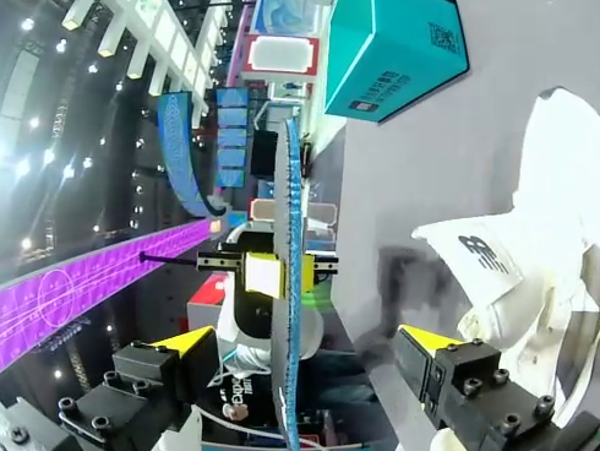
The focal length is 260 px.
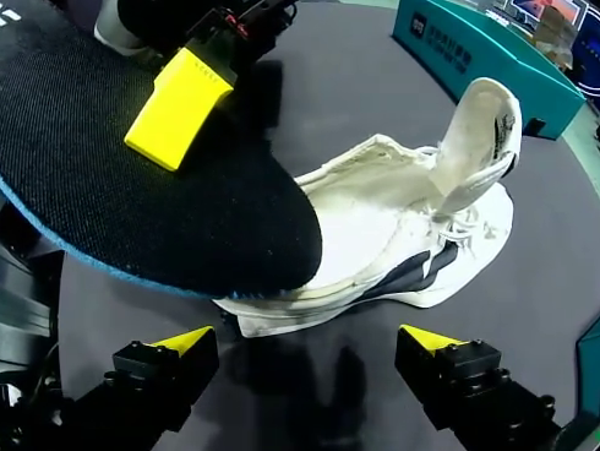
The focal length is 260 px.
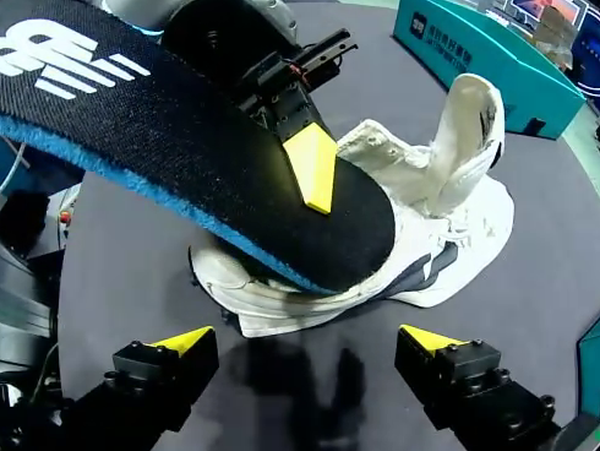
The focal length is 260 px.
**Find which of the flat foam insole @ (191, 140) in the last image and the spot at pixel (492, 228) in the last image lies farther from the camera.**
the spot at pixel (492, 228) in the last image

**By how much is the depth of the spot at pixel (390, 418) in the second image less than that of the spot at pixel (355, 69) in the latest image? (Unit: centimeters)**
23 centimeters

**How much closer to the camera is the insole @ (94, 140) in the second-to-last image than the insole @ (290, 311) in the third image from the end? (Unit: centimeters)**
6 centimeters

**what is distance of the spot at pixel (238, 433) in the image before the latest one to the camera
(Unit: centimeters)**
15 centimeters

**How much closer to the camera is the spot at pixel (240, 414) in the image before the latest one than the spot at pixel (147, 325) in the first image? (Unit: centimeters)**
630 centimeters

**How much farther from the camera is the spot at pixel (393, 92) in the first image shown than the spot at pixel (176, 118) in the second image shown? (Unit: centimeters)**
32 centimeters

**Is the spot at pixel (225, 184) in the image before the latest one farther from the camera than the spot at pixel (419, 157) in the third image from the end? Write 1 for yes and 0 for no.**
0

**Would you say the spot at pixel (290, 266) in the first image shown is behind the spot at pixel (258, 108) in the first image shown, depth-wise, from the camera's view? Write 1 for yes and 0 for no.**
0

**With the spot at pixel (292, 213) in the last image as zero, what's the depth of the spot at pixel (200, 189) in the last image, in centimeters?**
-3 centimeters

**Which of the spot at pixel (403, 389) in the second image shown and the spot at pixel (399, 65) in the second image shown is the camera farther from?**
the spot at pixel (399, 65) in the second image shown

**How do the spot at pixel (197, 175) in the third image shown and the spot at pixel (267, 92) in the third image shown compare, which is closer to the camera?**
the spot at pixel (197, 175) in the third image shown

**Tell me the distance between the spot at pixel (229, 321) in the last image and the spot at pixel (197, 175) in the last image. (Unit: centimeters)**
16 centimeters

